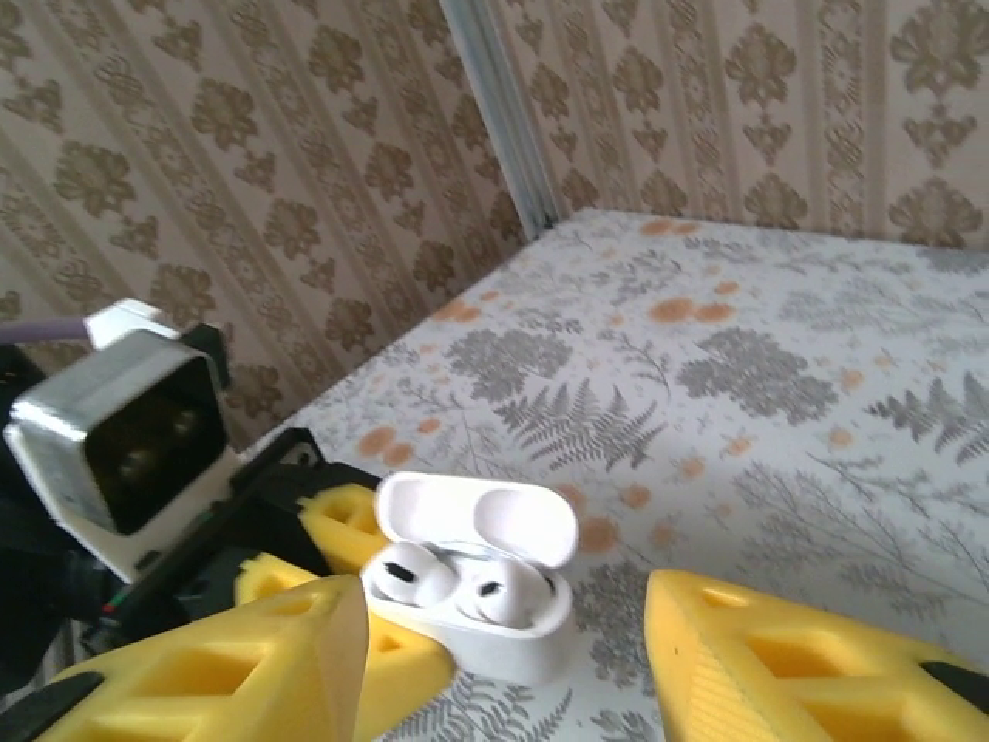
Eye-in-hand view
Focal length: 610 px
- What lateral direction in this image must the small white plastic earbud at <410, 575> travel to become aligned with the gripper?
- Right
- Camera directions only: what left/right, up/down and forward/back move takes the small white plastic earbud at <410, 575> to the white case at <438, 510>? (in cm)
- 0.6 centimetres right, 1.4 centimetres up, 1.3 centimetres forward
